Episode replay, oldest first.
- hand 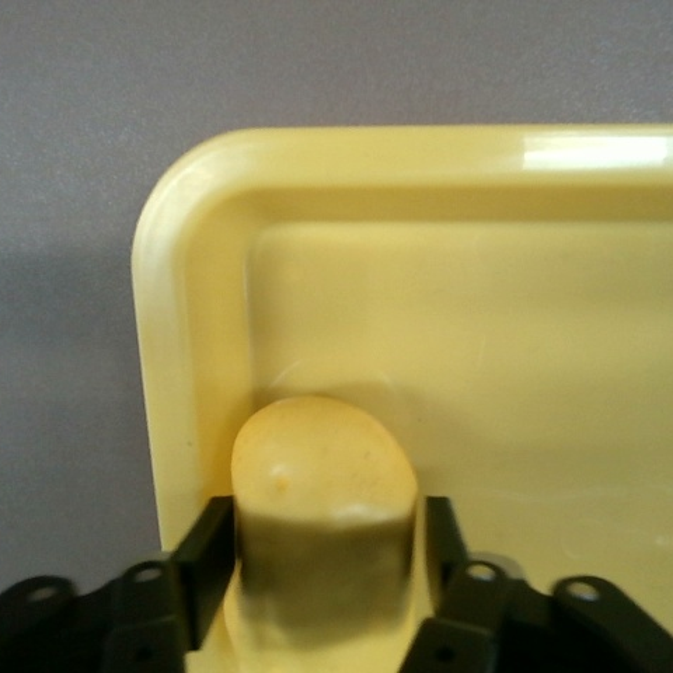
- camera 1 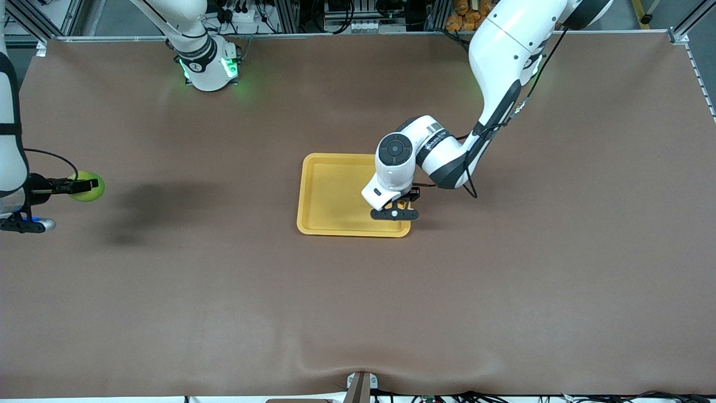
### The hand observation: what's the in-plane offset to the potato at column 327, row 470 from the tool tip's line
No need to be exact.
Left: 0 cm, up: 3 cm

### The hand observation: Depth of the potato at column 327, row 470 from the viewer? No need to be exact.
15 cm

